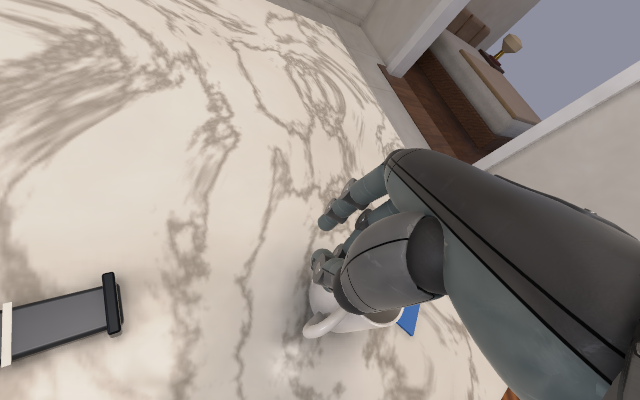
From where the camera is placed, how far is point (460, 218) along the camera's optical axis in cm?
7.5

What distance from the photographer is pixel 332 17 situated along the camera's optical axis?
2972 mm

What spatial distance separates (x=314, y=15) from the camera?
2719mm

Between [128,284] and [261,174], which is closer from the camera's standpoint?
[128,284]

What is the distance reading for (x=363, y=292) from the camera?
105 millimetres

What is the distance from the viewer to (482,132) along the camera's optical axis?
3.135m

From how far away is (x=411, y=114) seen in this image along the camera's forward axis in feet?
8.933

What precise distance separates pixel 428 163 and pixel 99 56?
42.1 cm

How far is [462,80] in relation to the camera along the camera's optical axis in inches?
129.64

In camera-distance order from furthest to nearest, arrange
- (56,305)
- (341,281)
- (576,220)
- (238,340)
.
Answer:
(238,340), (56,305), (341,281), (576,220)

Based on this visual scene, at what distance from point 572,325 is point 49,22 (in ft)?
1.688

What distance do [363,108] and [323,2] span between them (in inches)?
118.22

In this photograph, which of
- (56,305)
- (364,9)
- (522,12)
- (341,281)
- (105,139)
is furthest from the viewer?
(522,12)

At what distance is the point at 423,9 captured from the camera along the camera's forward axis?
2677mm

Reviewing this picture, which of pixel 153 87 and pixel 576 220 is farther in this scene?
pixel 153 87

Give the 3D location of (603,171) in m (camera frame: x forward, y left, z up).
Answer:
(1.816, -2.016, 0.203)

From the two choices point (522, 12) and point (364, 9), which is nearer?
point (364, 9)

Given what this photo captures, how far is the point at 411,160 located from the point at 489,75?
4.306 meters

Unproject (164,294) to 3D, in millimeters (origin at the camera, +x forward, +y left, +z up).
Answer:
(236, 144, -87)

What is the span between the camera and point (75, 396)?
0.180 metres

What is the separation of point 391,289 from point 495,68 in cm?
559.7

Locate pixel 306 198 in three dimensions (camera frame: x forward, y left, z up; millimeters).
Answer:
(384, 20, 2)

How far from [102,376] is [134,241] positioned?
107mm
